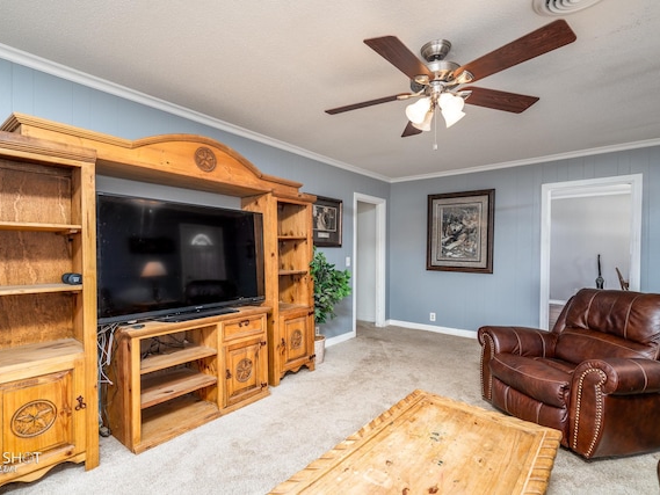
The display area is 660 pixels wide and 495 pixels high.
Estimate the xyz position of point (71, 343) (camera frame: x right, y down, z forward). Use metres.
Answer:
(-1.59, 0.59, 2.00)

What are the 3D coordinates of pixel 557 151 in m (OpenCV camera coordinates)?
(2.69, -1.14, 4.11)

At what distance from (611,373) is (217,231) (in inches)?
107

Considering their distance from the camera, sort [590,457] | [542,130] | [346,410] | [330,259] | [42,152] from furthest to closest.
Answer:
[330,259] → [542,130] → [346,410] → [590,457] → [42,152]

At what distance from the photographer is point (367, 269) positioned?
5.75 metres

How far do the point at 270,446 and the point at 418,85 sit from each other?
7.81 ft

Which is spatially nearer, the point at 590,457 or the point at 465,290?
the point at 590,457

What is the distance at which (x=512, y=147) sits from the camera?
3.96 m

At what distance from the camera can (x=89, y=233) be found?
6.07 ft

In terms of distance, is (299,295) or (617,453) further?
(299,295)

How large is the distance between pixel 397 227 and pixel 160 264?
13.3 feet

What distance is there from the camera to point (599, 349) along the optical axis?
2.59 meters

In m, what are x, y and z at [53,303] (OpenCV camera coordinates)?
(-1.76, 0.35, 2.07)

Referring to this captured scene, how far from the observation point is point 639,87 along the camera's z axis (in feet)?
8.21

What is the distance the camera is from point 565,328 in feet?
9.68

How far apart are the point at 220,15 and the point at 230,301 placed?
6.50 ft

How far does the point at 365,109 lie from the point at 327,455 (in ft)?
8.19

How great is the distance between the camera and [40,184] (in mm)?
2002

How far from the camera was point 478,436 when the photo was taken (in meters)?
1.60

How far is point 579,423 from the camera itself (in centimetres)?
207

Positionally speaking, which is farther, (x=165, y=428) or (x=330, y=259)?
(x=330, y=259)

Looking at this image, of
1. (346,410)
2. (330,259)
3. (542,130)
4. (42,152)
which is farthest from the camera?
(330,259)

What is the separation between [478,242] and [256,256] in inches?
132
